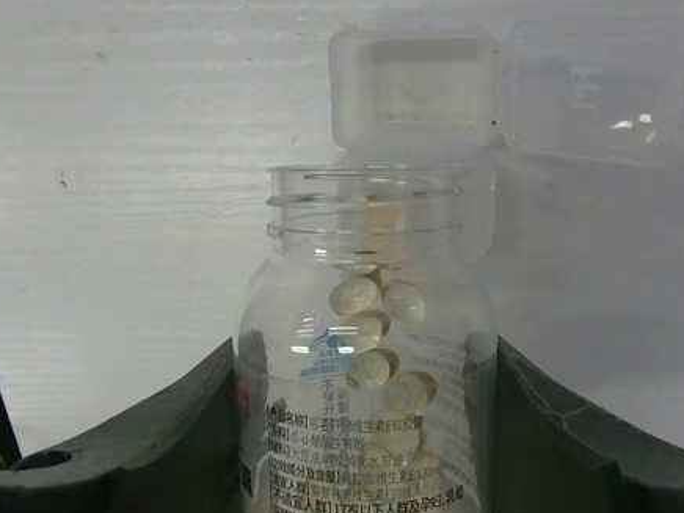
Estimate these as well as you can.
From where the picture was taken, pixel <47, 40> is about 173 mm away.
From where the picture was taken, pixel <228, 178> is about 179 mm away.
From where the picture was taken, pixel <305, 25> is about 161 mm away.
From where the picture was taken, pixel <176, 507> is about 82 mm away.
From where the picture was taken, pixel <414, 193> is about 104 mm away.
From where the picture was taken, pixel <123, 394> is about 211 mm away.
